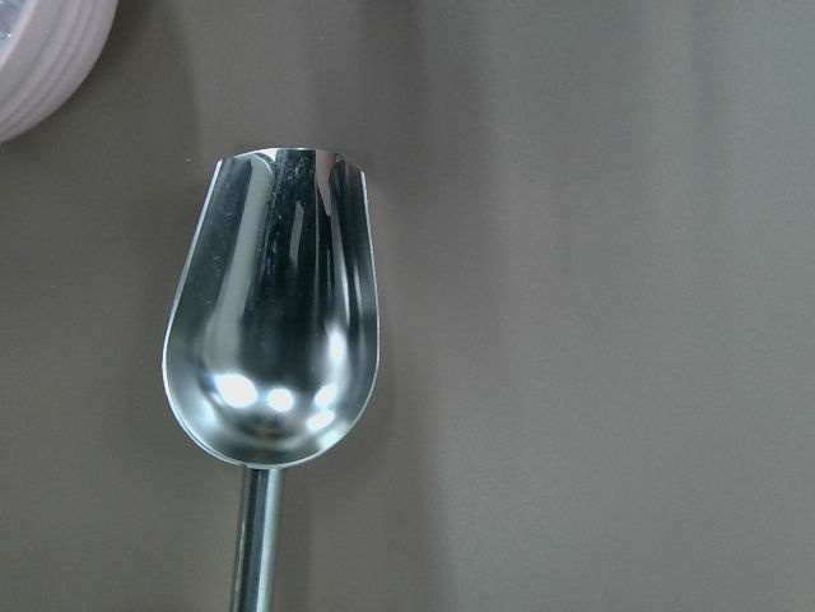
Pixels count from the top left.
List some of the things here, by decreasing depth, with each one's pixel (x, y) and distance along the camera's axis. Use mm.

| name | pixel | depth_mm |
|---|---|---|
| silver metal scoop | [270, 357] | 271 |
| white plastic container | [47, 47] | 214 |

